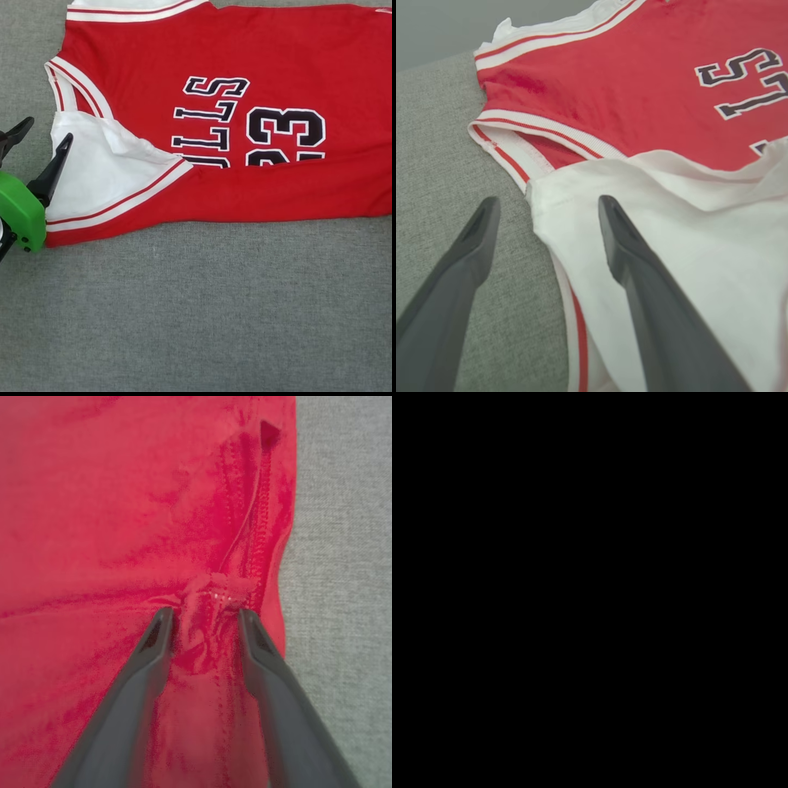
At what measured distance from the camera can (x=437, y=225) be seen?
12.4 cm

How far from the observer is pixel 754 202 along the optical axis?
140 millimetres

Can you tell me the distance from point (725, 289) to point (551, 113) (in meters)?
0.125

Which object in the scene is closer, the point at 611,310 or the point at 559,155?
the point at 611,310

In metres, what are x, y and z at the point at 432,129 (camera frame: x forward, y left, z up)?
(0.155, 0.104, 0.044)

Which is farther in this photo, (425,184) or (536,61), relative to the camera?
(536,61)

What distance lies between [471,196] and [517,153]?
1.41 inches

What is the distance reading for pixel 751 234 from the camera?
0.436 feet

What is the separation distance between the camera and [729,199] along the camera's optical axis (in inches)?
5.52

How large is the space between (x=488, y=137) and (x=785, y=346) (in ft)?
0.547

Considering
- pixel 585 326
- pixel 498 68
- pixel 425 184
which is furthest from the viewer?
pixel 498 68

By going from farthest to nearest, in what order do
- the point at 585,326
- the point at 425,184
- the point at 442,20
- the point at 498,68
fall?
the point at 442,20 → the point at 498,68 → the point at 425,184 → the point at 585,326

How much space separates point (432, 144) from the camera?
14.9 cm

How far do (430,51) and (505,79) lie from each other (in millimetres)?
285

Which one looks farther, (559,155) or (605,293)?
(559,155)

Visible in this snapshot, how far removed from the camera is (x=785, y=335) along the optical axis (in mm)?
113

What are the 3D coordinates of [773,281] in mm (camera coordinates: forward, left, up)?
(125, -75, -35)

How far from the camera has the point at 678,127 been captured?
163 millimetres

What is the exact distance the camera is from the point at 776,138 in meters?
0.164

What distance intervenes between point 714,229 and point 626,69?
0.120 metres

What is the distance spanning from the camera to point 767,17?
232 millimetres

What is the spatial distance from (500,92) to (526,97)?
0.057ft

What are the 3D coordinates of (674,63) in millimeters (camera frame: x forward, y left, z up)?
(195, -57, 93)
